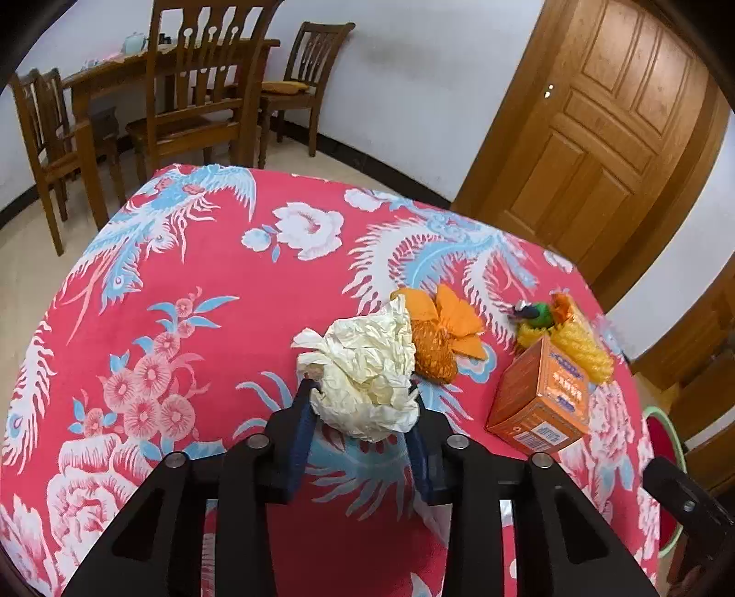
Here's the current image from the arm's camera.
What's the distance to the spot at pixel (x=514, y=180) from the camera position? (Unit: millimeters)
about 1216 mm
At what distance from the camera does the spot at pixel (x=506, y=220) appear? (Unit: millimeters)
about 1365 mm
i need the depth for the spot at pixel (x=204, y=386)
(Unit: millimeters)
about 121 mm
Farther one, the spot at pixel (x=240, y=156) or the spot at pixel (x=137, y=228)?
the spot at pixel (x=240, y=156)
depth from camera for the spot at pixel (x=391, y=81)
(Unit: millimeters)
about 1112 mm
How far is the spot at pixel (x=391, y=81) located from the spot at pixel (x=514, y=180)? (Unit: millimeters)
about 835 mm
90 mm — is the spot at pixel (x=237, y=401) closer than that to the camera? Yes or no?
no
